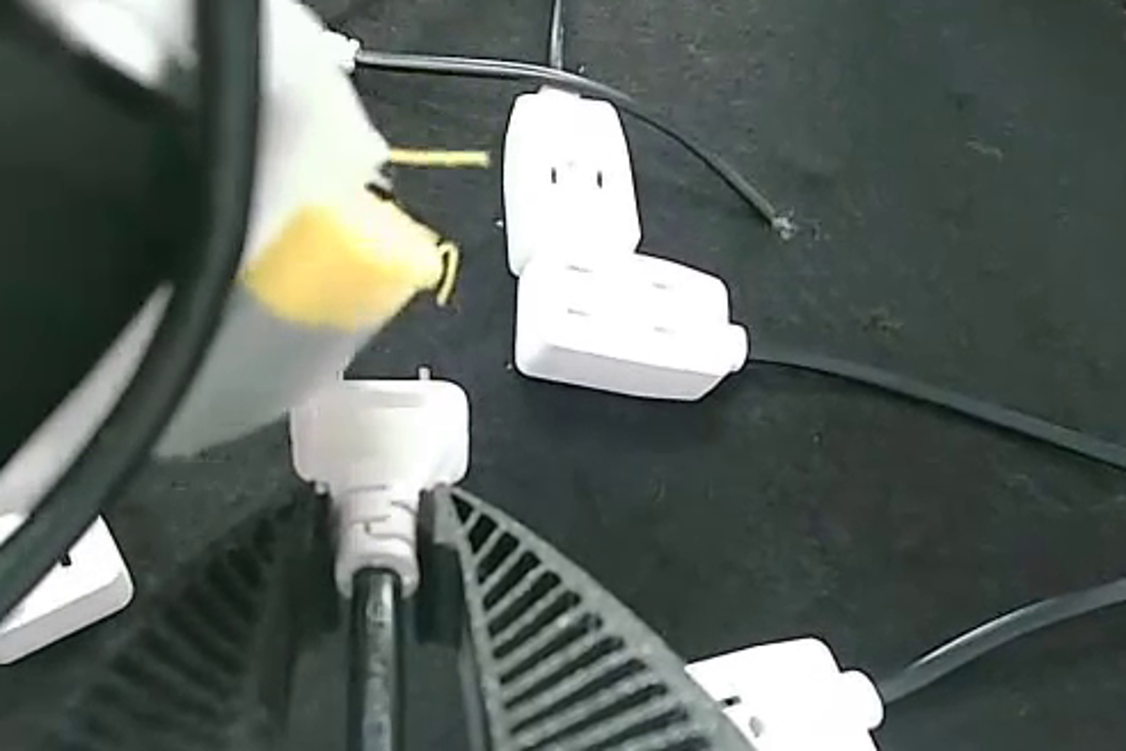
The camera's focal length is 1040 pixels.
the white plug @ (564, 165) physical width: 3 centimeters
